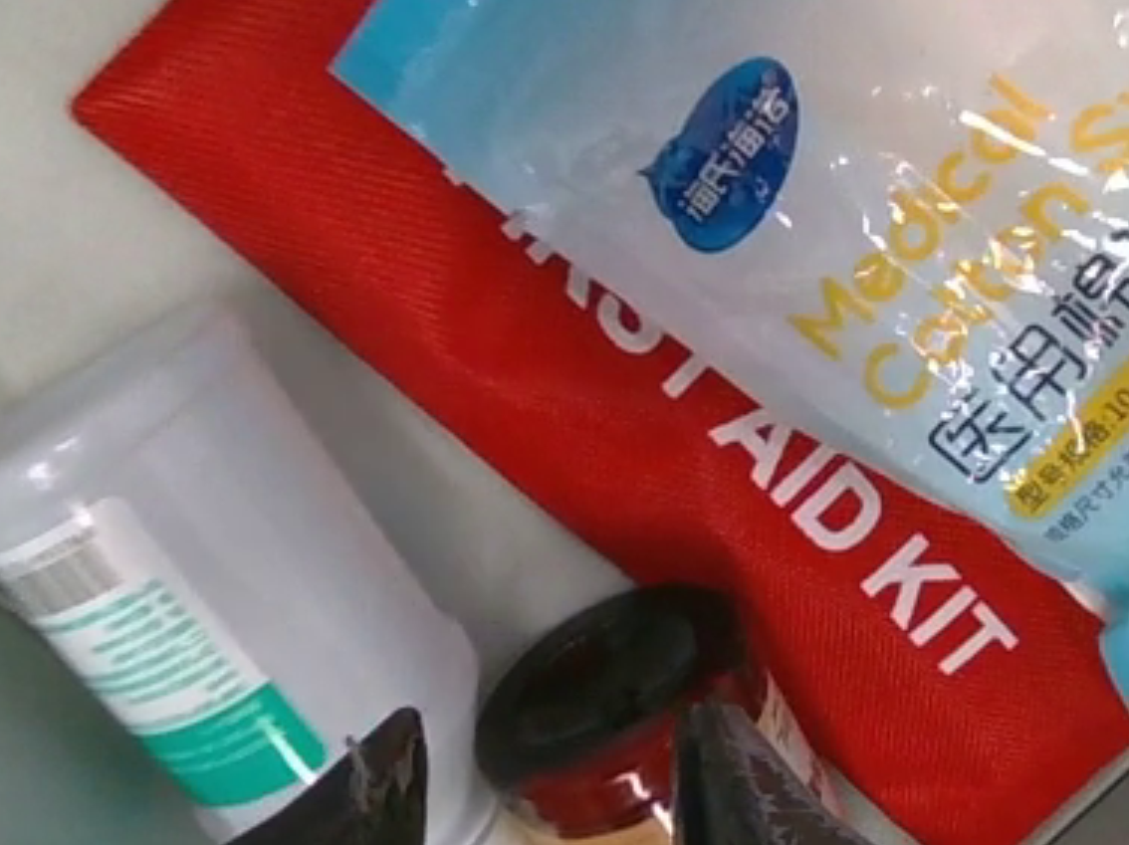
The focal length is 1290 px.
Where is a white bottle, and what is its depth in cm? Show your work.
Position in the image: (159, 518)
Opposite edges: (164, 764), (395, 557)
Span in pixels = sqrt((395 - 164)**2 + (764 - 557)**2) = 310 px
Actual span ~ 4.0 cm
Depth = focal length * actual span / span in pixels = 1290 * 4.0 / 310 = 16.6 cm
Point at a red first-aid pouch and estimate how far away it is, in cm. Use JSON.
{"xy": [924, 640], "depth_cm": 20.1}
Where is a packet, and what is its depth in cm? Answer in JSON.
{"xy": [870, 58], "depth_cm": 15.2}
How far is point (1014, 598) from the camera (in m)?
0.201
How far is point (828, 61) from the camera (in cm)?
15.3
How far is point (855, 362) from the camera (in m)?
0.163
